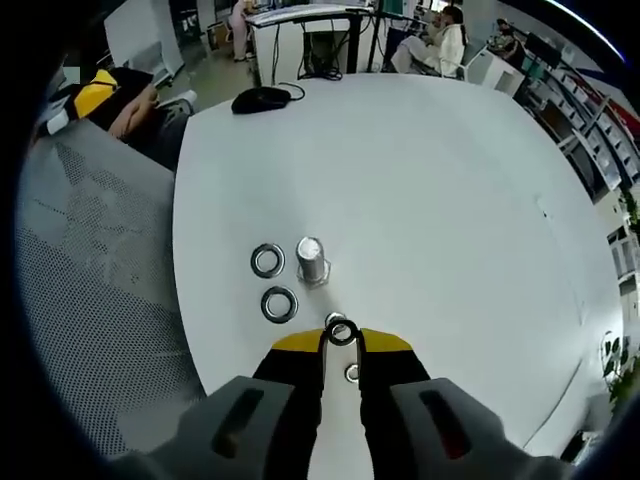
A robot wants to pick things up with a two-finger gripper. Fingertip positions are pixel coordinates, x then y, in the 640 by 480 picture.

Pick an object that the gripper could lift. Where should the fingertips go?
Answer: [[311, 234], [317, 291]]

